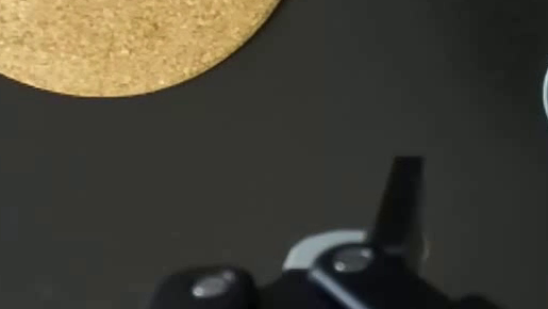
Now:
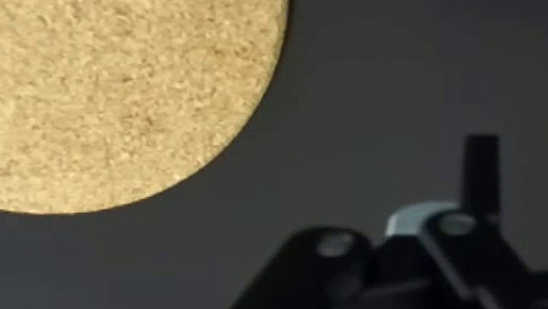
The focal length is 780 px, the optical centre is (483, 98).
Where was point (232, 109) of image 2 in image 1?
[227, 33]
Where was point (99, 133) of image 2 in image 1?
[110, 26]
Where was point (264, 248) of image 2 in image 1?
[214, 171]
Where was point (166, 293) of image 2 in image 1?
[115, 192]
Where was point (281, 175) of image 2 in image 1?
[249, 106]
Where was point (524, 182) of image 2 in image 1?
[453, 166]
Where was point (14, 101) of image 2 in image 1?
out of view
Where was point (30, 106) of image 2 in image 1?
out of view
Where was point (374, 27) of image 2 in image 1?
out of view
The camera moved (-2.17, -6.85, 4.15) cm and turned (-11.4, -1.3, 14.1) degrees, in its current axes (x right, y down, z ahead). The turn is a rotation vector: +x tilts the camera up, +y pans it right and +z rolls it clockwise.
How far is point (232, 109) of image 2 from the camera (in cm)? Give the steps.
In image 1: (227, 33)
Lens distortion: small
Corrected for the turn = (227, 33) rotated by (11.4, 1.3, -14.1) degrees = (212, -60)
Parallax in y = -60 - 109 = -169 px
Pixels from centre = -60 - 98 = -158 px
Depth = (focal length · move down - pixels from centre · move ahead) / parallax = (780 · (-6.85) - (-158) · 4.15) / (-169) = (-5343 - (-655.7)) / (-169) = -4687.3 / (-169) = 27.7 cm
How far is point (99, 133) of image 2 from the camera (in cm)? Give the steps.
In image 1: (110, 26)
Lens distortion: small
Corrected for the turn = (110, 26) rotated by (11.4, 1.3, -14.1) degrees = (96, -38)
Parallax in y = -38 - 133 = -171 px
Pixels from centre = -38 - 98 = -136 px
Depth = (focal length · move down - pixels from centre · move ahead) / parallax = (780 · (-6.85) - (-136) · 4.15) / (-171) = (-5343 - (-564.4)) / (-171) = -4778.6 / (-171) = 27.9 cm
